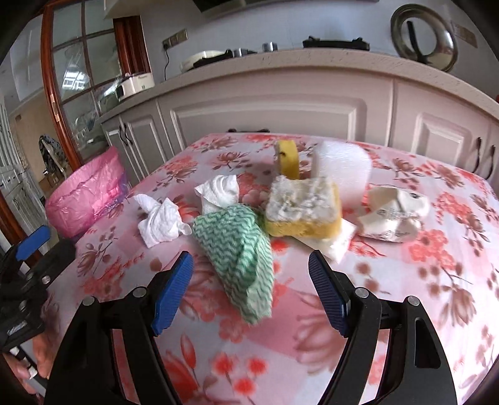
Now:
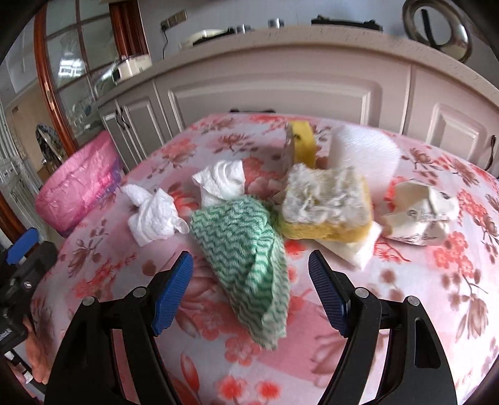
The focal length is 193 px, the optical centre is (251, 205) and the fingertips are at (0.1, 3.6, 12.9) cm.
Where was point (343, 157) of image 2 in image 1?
[320, 168]
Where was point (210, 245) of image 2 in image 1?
[208, 241]
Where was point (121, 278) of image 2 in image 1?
[129, 275]
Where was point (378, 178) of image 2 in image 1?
[352, 185]
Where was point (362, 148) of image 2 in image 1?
[335, 160]
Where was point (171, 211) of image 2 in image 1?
[176, 216]
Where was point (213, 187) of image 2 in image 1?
[212, 197]
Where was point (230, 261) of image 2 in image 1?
[224, 252]
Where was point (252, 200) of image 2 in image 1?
[244, 206]
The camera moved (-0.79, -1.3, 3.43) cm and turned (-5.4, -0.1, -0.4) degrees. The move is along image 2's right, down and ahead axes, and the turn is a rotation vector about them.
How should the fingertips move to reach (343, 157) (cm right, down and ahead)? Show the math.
Match in image 1: (320, 168)
Lens distortion: too large to triangulate
Estimated depth ≈ 14.6 cm
Right of the camera ≈ 7.8 cm
Down from the camera ≈ -4.1 cm
Offset = (right, down, depth) - fingertips = (7.8, -4.1, 14.6) - (0.1, 3.6, 12.9) = (7.7, -7.7, 1.7) cm
Between the fingers? no
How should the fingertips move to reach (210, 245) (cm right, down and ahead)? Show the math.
Match in image 1: (208, 241)
Lens distortion: small
Corrected for the turn = (208, 241) rotated by (5.4, 0.1, 0.4) degrees = (209, 222)
Disparity in y = 222 - 245 = -23 px
Pixels from centre = 222 - 205 = 17 px
Depth = (focal length * move down - pixels from centre * move ahead) / disparity = (193 * (-1.3) - 17 * 3.43) / (-23) = (-250.9 - 58.31) / (-23) = -309.21 / (-23) = 13.4 cm
Right of the camera = (x - centre x) * depth / focal length = (210 - 251) * 13.4 / 193 = -2.8 cm
Down from the camera = (y - centre y) * depth / focal length = (245 - 205) * 13.4 / 193 = 2.8 cm
Offset = (right, down, depth) - fingertips = (-2.8, 2.8, 13.4) - (0.1, 3.6, 12.9) = (-2.9, -0.8, 0.5) cm
Between the fingers? maybe
